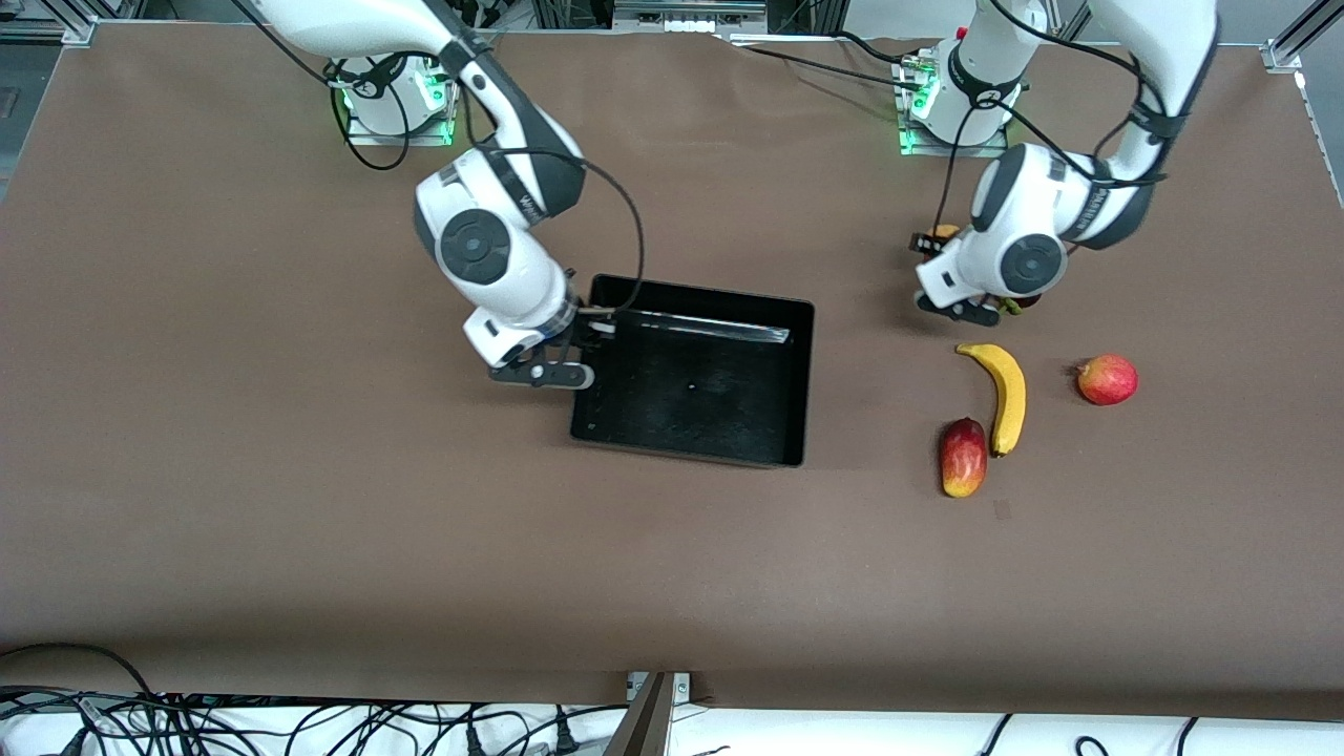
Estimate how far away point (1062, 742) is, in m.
0.951
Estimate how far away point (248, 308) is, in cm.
115.2
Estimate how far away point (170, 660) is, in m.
0.974
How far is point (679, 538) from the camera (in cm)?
103.2
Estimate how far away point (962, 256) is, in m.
0.889
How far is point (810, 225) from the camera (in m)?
1.206
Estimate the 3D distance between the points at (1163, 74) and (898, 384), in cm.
54.2
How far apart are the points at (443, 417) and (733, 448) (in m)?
0.464
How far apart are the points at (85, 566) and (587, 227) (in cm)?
92.4
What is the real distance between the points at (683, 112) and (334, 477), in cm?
86.9
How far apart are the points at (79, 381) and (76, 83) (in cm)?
61.7
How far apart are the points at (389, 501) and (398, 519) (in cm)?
3.3
